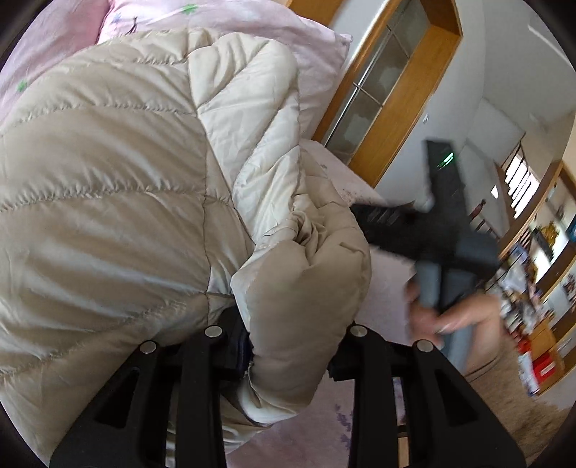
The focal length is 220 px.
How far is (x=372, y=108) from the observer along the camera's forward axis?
56.20 inches

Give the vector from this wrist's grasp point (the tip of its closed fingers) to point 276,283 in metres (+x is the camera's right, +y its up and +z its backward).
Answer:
(-0.003, 0.020, 0.063)

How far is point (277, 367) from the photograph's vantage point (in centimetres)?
6.8

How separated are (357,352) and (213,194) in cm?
9.8

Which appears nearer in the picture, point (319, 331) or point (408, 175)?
point (319, 331)

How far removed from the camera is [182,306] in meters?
0.081

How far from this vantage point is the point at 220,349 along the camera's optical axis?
71 millimetres

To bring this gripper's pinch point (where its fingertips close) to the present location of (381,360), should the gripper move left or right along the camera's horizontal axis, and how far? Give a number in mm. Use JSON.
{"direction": "right", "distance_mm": 31}

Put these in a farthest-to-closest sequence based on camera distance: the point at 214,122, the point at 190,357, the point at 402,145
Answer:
the point at 402,145
the point at 214,122
the point at 190,357

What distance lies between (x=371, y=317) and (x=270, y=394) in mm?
162

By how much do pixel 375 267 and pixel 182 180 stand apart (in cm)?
25.6

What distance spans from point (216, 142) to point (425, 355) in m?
0.139

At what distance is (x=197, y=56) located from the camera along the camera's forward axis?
99 mm

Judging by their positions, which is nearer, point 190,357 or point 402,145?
point 190,357

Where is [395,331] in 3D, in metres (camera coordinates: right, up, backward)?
(0.117, -0.105, -0.203)

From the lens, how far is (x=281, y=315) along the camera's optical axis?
0.218 ft

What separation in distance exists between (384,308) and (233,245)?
0.627 feet

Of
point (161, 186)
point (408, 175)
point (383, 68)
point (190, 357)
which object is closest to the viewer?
point (190, 357)

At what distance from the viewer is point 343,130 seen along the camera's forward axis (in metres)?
1.477

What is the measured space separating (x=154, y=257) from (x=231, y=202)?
0.053m

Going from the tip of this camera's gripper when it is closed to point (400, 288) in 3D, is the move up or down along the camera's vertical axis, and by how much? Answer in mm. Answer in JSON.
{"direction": "down", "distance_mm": 38}

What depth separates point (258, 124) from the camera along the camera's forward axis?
117 mm

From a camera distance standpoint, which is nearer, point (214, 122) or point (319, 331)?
point (319, 331)

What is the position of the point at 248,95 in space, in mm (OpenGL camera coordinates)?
(-23, 83, -113)

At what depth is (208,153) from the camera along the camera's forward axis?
110 mm

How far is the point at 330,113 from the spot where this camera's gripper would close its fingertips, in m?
0.841

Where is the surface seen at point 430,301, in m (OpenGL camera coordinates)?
(0.111, -0.052, -0.140)
